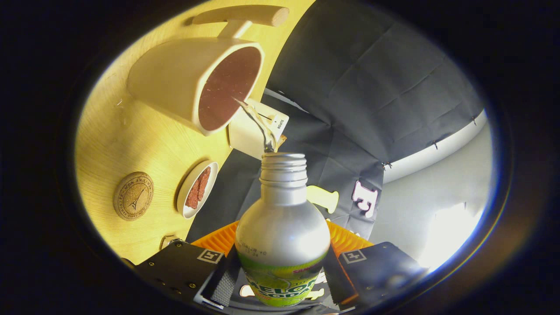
Tell me if the spot at pixel x=316, y=257 is nearer to the camera than 20cm.
Options: No | Yes
Answer:
Yes
Tell me if the spot at pixel x=258, y=249 is nearer to the camera than 20cm.
Options: Yes | No
Answer:
Yes
Tell me if the spot at pixel x=308, y=208 is nearer to the camera than 12cm.
Options: Yes | No
Answer:
Yes
Tell me if the spot at pixel x=303, y=127 is nearer to the camera than 40cm.
Options: No | Yes
Answer:
No
Tell me if the spot at pixel x=317, y=110 is nearer to the camera than 160cm.
Options: No | Yes
Answer:
Yes
